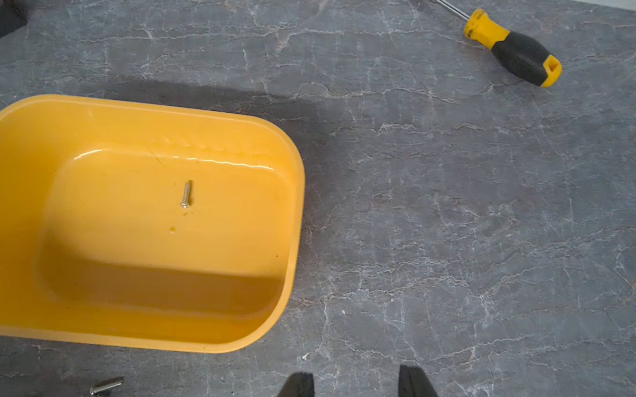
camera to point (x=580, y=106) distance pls 32 centimetres
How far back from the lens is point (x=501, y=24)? 35 centimetres
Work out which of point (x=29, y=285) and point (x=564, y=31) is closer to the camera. point (x=29, y=285)
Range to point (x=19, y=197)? 30 centimetres
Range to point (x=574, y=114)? 32 centimetres
